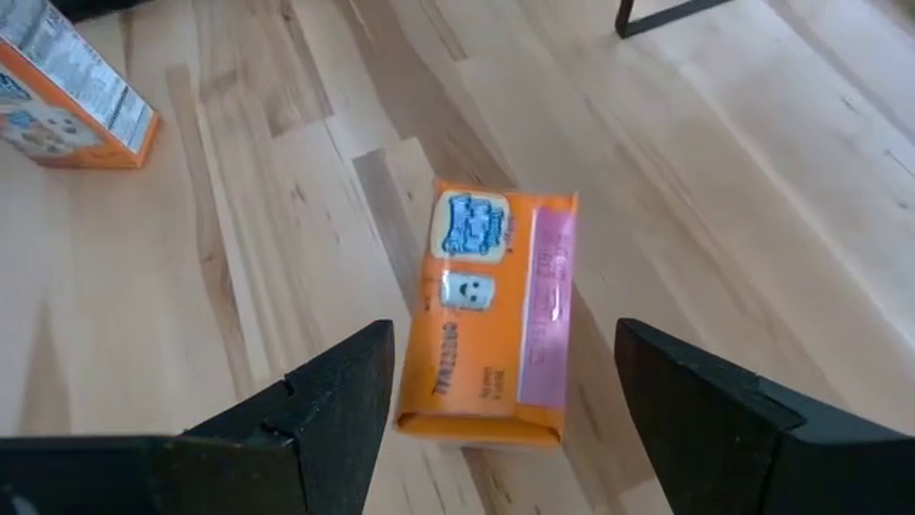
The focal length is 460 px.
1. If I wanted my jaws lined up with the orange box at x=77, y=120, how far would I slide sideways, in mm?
231 mm left
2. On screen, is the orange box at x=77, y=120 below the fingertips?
no
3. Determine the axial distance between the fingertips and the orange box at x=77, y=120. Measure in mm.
roughly 173 mm
